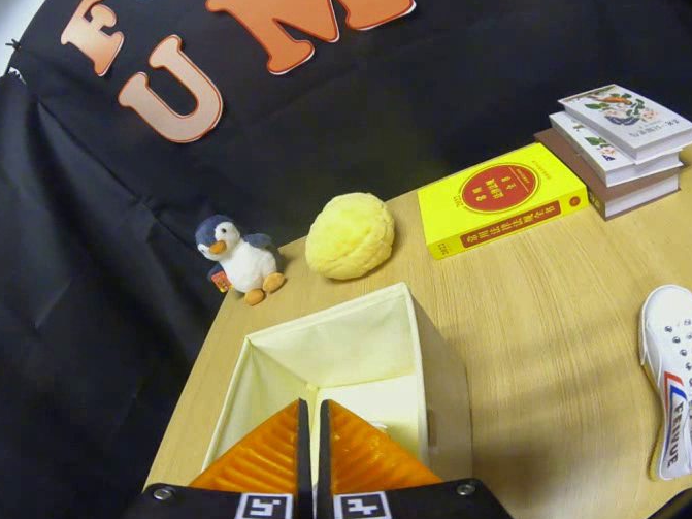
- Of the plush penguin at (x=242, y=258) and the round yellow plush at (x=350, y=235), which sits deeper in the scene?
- the plush penguin
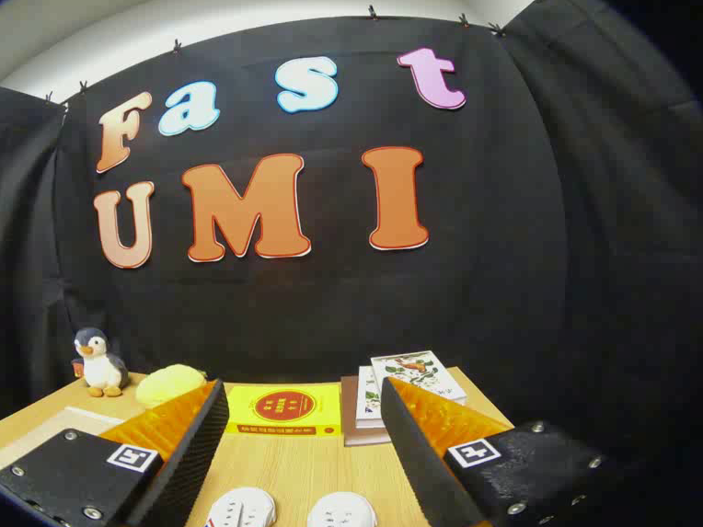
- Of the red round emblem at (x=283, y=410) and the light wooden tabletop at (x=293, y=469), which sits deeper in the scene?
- the red round emblem
